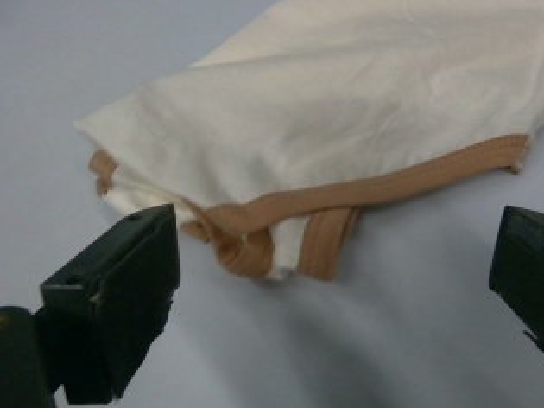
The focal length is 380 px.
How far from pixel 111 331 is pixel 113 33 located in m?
0.226

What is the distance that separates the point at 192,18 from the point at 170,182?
0.421ft

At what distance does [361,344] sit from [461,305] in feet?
0.122

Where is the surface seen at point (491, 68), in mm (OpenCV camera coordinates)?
(101, -63, 166)

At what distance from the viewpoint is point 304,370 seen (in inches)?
4.88

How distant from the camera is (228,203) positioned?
0.498ft

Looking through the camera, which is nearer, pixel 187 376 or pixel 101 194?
pixel 187 376

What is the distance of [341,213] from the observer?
13.7 cm

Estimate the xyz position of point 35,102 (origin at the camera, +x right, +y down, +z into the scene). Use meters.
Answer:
(-0.132, -0.057, 0.219)

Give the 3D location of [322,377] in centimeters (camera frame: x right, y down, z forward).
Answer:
(1.7, 5.7, 12.2)

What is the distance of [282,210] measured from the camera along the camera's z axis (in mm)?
141

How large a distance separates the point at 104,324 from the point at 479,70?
0.591 feet

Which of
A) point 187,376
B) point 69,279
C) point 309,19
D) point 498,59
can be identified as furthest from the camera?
point 309,19

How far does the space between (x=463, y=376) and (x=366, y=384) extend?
3.0 centimetres

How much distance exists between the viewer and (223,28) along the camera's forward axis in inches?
8.78

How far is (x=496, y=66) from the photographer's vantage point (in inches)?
6.54

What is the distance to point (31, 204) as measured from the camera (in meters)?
0.181

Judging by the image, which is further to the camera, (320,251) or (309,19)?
(309,19)

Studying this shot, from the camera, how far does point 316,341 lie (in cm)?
12.8

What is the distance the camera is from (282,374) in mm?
125

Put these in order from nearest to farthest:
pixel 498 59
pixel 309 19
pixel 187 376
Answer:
pixel 187 376 < pixel 498 59 < pixel 309 19

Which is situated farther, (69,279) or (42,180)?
(42,180)
